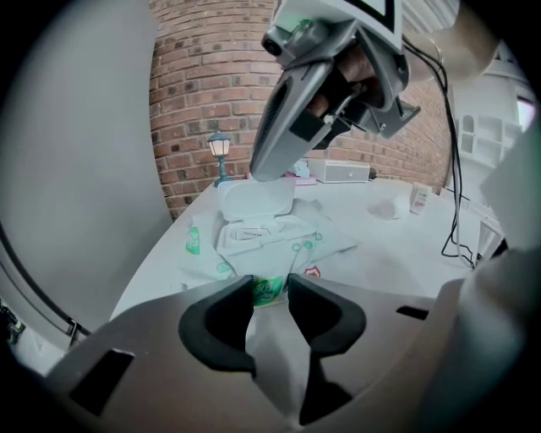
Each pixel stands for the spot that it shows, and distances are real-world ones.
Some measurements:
The direct distance between the point at column 208, row 303 and the point at column 380, row 171 works out to 101 centimetres.
The depth of the point at column 267, row 312 is 9 centimetres.
Measured from the camera, the closer of the point at column 254, row 169 and the point at column 340, row 148 is the point at column 254, row 169.
